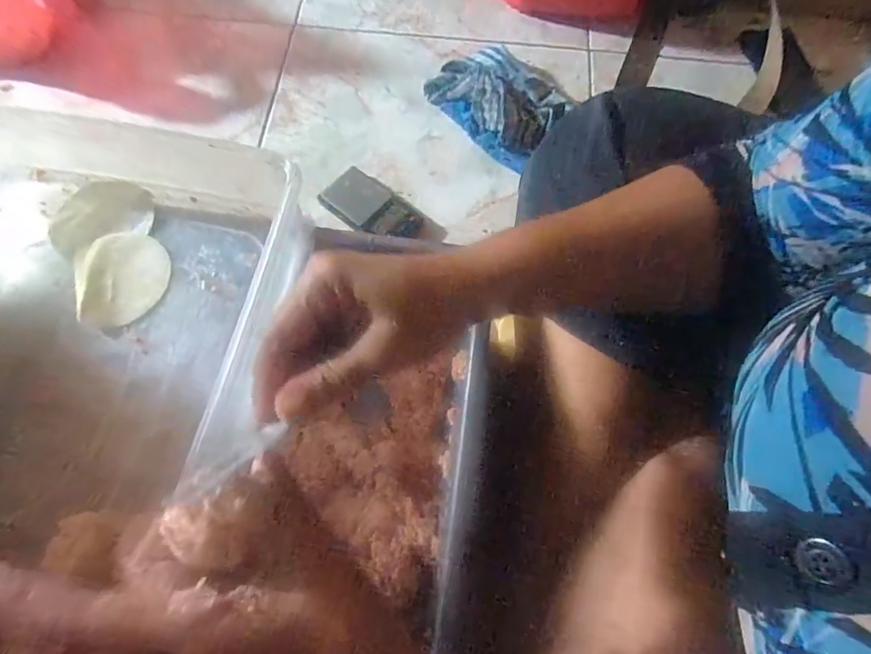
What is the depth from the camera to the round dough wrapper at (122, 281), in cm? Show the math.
Opposite edges: (122, 232), (122, 326)
Real size across the line of sight ≈ 7.0 cm
Apparent size = 326 - 232 = 94 px
Focal length ≈ 480 px
Depth = focal length × real size / apparent size = 480 × 7.0 / 94 = 35.7 cm
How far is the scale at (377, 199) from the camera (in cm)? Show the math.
Opposite edges: (336, 179), (417, 238)
Real size across the line of sight ≈ 11.1 cm
Apparent size = √((417 - 336)² + (238 - 179)²) = 100 px
Depth = focal length × real size / apparent size = 480 × 11.1 / 100 = 53.3 cm
